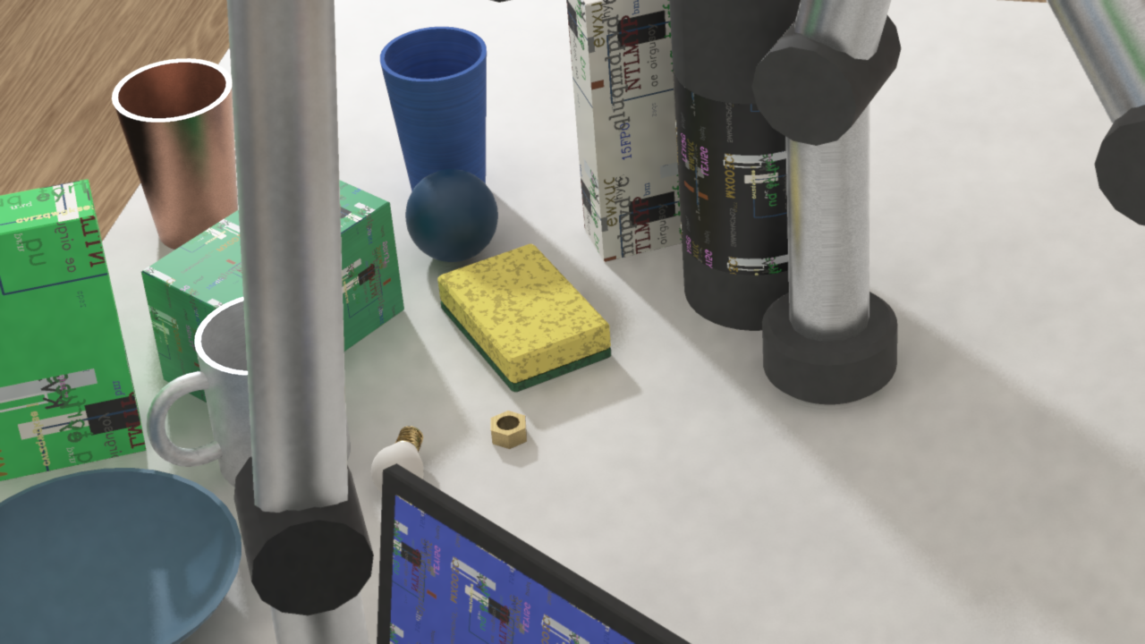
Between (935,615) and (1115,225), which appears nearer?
(935,615)

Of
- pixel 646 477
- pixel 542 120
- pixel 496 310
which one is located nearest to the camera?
pixel 646 477

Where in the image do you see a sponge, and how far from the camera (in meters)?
(524, 317), 1.442 meters

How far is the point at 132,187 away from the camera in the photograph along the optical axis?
338.1cm

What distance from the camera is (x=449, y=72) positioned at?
5.157 feet

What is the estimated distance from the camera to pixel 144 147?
1.511 metres

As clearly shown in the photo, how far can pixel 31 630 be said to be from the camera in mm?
1287

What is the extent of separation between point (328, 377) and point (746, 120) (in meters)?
0.387

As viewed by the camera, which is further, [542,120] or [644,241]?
[542,120]

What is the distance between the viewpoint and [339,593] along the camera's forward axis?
1.123 metres

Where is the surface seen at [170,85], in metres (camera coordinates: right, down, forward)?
(-0.251, -0.147, 1.556)

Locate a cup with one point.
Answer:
(181, 144)

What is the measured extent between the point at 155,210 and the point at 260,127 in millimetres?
577

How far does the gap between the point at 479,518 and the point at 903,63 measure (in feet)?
2.481

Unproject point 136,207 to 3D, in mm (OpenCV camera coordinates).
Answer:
(-281, -74, 1608)

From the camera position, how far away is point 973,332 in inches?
56.75

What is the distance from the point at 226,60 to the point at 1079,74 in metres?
0.587

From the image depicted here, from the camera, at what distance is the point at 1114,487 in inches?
52.16

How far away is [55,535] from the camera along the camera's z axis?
4.380 feet
